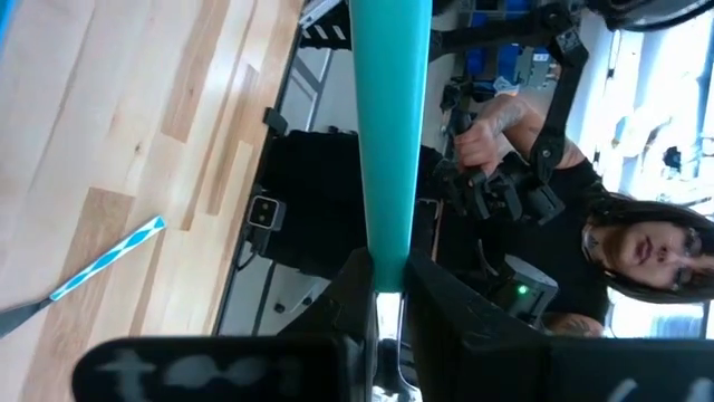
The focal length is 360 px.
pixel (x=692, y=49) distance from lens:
140 inches
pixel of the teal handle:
(x=389, y=123)
